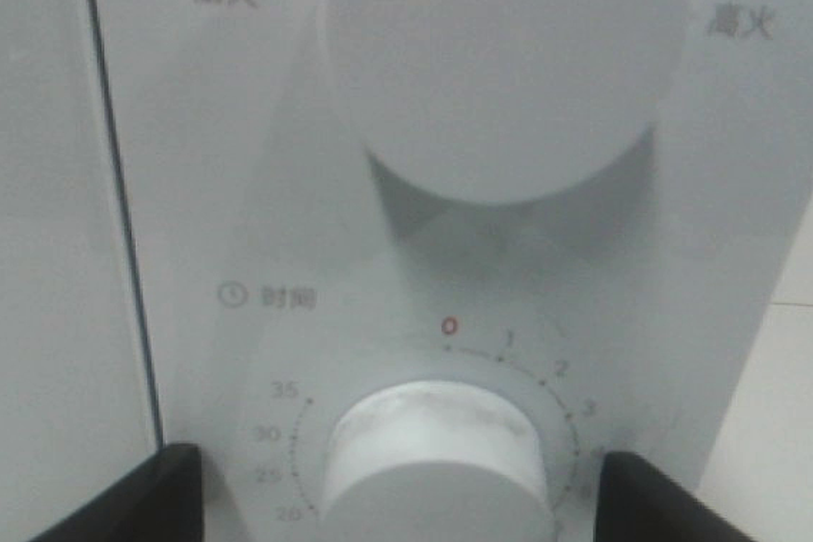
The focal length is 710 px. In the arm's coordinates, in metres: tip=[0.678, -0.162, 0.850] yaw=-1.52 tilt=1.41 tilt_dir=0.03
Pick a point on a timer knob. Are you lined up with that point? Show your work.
Timer knob: pixel (436, 488)
Going straight down, the gripper lands at: (409, 497)
Offset right in the picture ≈ 0.002 m
Offset up in the picture ≈ -0.012 m
Picture right, in the arm's axes = (cos(yaw), sin(yaw)) = (cos(-1.52), sin(-1.52)) = (0.051, -0.999)
Picture up, in the arm's axes = (-sin(yaw), cos(yaw)) = (0.999, 0.051)
Move = offset right * picture right + offset up * picture up = 0.002 * (0.051, -0.999) + (-0.012) * (0.999, 0.051) = (-0.012, -0.003) m
New position = tip + move = (0.678, -0.162) + (-0.012, -0.003) = (0.666, -0.165) m
Length of the move = sqrt((-0.012)^2 + (-0.003)^2) = 0.012 m
Lined up (within 0.02 m)? 0.012 < 0.02, so yes
